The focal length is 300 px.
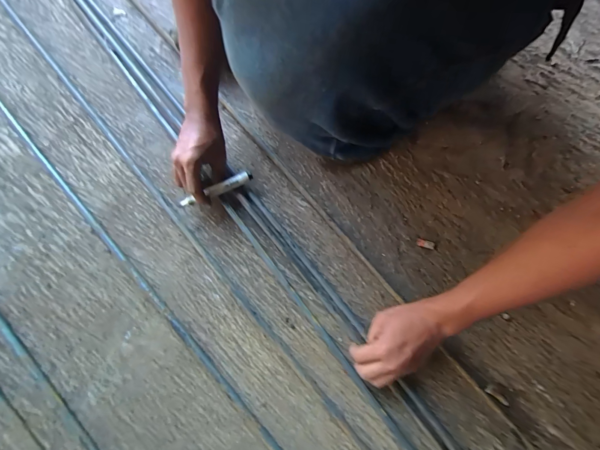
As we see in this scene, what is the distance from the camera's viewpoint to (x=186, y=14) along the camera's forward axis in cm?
37.7

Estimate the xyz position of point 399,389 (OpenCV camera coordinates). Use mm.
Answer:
(150, 247, 444)

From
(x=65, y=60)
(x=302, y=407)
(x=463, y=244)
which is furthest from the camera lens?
(x=65, y=60)

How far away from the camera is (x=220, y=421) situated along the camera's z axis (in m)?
0.441

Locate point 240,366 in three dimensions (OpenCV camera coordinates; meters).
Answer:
(-0.092, 0.220, 0.458)

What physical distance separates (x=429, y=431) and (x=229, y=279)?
36.9cm

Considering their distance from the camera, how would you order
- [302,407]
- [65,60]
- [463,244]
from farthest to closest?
[65,60] > [463,244] > [302,407]

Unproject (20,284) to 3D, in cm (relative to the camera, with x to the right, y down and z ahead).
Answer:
(-44.9, 9.5, 47.6)

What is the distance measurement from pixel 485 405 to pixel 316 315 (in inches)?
11.01

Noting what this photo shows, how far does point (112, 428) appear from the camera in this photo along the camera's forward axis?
1.425ft

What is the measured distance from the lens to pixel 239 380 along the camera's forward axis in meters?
0.454

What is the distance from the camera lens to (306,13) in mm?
128

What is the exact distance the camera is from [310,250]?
0.497 metres

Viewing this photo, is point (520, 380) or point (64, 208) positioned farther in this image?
point (64, 208)

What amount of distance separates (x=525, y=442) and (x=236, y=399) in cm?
42.2

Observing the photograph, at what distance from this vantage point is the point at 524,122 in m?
0.554

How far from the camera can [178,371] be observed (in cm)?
45.5

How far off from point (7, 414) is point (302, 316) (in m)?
0.455

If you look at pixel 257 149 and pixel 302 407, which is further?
pixel 257 149

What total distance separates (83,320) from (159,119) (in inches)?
14.09

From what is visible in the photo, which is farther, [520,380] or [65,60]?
[65,60]

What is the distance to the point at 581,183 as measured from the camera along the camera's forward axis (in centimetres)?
53.1

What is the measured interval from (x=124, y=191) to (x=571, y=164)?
79.7 centimetres
